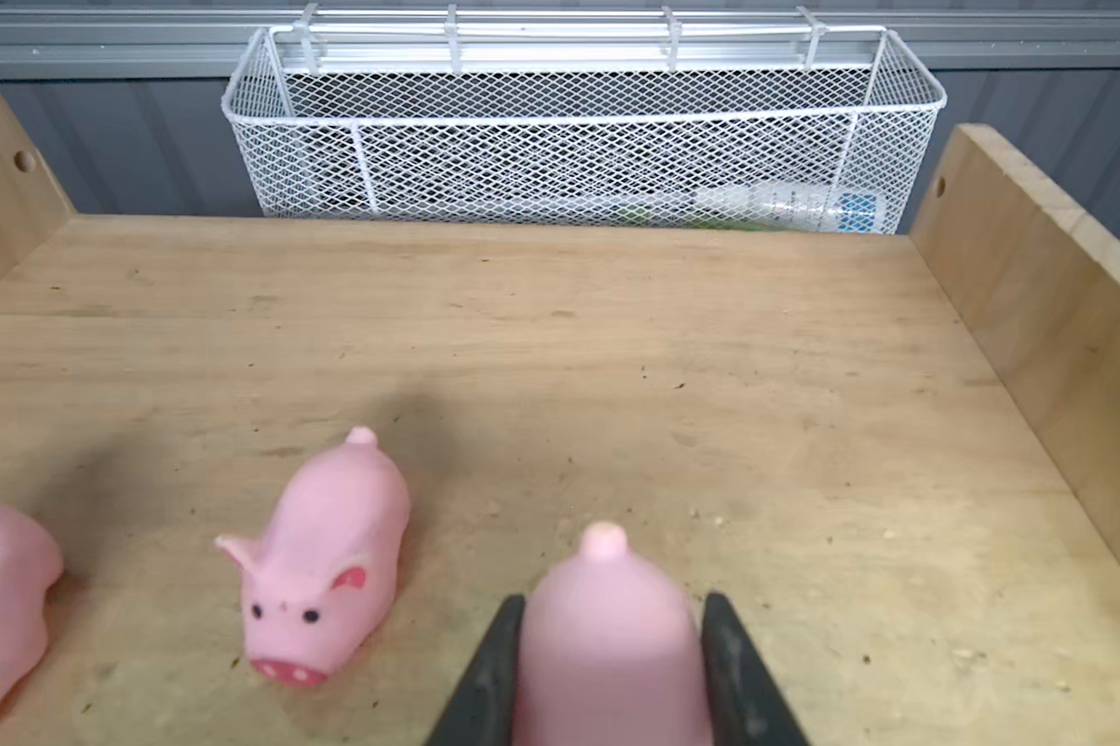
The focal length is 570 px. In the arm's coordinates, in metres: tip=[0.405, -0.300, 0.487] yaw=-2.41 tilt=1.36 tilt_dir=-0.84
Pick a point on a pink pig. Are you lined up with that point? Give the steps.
Pink pig: pixel (609, 681)
Where the gripper would land if lowered straight down: (608, 632)
Error right in the image ≈ -0.001 m
Error up in the image ≈ -0.013 m
Image right, in the arm's axes = (cos(yaw), sin(yaw)) = (cos(-2.41), sin(-2.41)) = (-0.744, -0.668)
Image up, in the arm's axes = (-sin(yaw), cos(yaw)) = (0.668, -0.744)
Move = error right · image right + error up · image up = -0.001 · (-0.744, -0.668) + (-0.013) · (0.668, -0.744) = (-0.008, 0.010) m
Target = tip + move = (0.405, -0.300) + (-0.008, 0.010) = (0.397, -0.290) m
Length of the move = √((-0.008)² + 0.010²) = 0.013 m
Lined up (within 0.02 m)? 0.013 < 0.02, so yes
